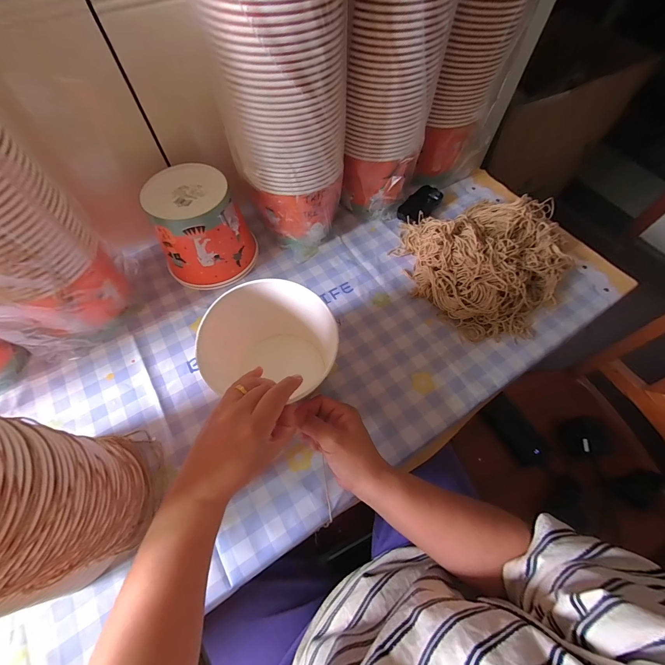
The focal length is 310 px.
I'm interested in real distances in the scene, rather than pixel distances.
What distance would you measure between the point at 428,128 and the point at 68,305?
0.67 meters

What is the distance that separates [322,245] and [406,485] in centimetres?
45.1

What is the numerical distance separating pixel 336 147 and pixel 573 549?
1.813ft

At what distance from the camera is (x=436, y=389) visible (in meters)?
0.48

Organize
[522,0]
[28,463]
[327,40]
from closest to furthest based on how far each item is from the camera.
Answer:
[28,463], [327,40], [522,0]

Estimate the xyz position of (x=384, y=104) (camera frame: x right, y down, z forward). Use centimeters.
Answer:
(7.5, -33.1, 45.1)

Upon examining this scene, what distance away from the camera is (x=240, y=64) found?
13.30 inches

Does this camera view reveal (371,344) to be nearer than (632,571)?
No

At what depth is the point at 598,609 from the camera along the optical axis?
0.21m

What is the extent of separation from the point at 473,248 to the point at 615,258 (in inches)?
77.01

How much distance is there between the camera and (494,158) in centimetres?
120.1

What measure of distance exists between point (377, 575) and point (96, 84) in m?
1.12

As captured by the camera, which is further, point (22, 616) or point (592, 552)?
point (22, 616)

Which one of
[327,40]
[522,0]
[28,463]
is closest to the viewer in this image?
[28,463]

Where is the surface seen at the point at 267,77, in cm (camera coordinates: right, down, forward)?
(-7.3, -28.4, 34.7)

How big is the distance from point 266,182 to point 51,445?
0.41 meters

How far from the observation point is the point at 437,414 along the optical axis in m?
0.46

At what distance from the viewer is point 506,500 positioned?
66.3 centimetres

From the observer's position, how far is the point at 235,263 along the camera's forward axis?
1.793ft

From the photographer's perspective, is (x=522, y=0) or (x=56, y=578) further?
(x=522, y=0)

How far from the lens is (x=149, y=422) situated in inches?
17.57

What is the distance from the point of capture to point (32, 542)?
0.25 m

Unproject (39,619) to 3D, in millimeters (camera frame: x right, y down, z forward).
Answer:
(-325, 318, 344)
